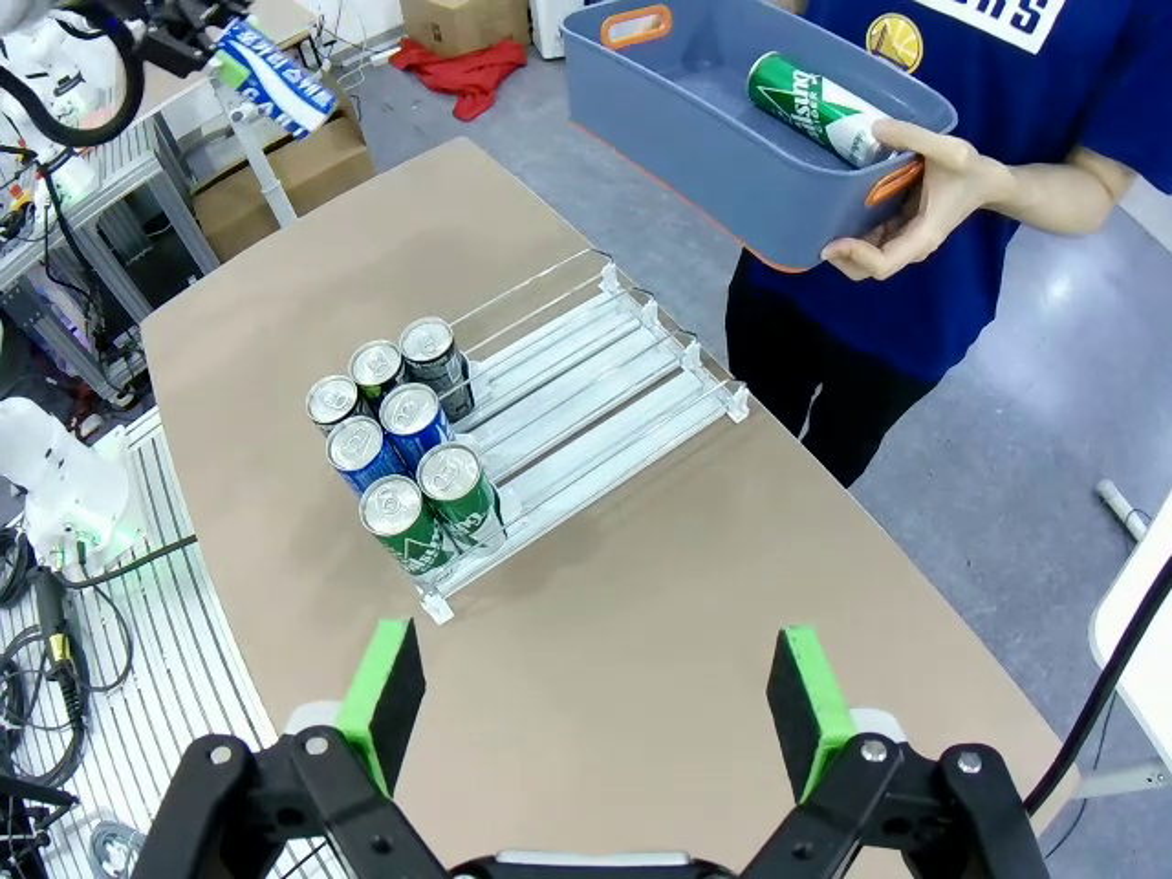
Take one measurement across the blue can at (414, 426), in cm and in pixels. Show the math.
Physical size ≈ 5.1 cm
Edge pixels: (390, 439), (444, 412)
Size in the image = sqrt((444 - 390)^2 + (439 - 412)^2) = 60 px
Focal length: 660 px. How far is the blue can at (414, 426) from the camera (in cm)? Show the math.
Distance = focal length * physical size / size in the image = 660 * 5.1 / 60 = 56.1 cm
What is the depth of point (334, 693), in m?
0.56
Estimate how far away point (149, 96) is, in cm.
122.1
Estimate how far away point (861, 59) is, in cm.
43.7
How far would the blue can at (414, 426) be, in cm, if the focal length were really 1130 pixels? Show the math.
Distance = focal length * physical size / size in the image = 1130 * 5.1 / 60 = 96.0 cm
